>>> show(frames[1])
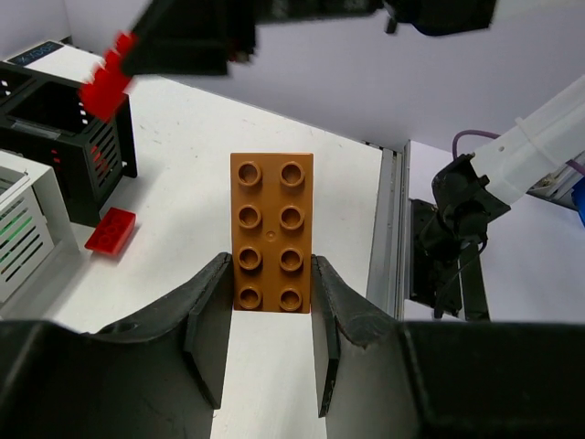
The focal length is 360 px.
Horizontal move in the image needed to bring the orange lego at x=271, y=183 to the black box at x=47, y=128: left.
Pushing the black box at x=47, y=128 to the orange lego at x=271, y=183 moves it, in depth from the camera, closer
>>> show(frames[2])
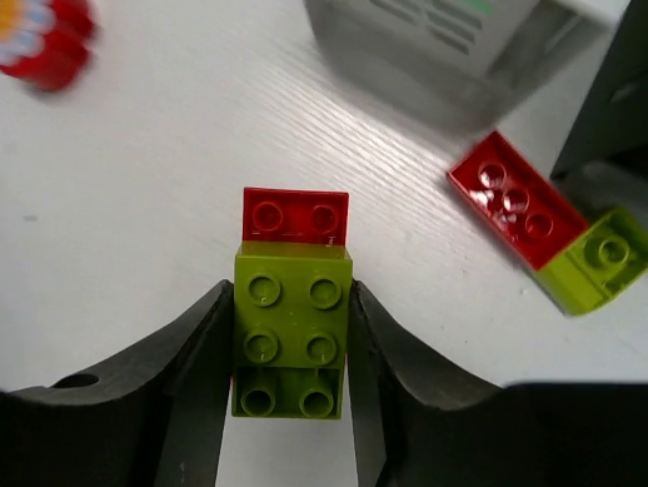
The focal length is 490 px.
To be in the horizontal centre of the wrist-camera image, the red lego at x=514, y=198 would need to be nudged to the left.
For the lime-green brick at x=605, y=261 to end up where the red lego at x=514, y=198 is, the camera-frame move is 1.6 inches left, 1.2 inches up and 0.2 inches forward.
